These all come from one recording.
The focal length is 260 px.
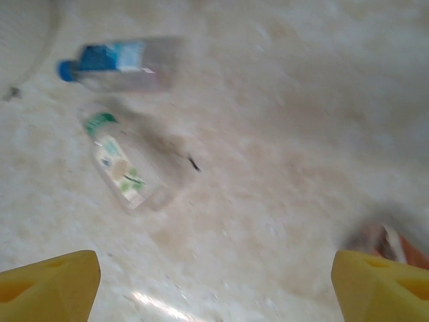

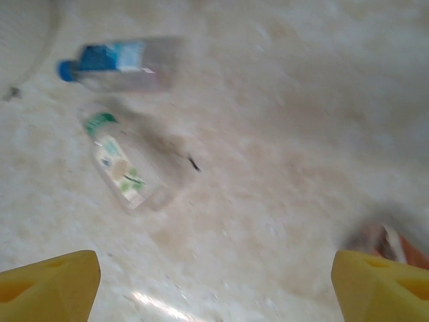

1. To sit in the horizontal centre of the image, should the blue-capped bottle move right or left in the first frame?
right
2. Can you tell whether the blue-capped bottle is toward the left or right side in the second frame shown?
left
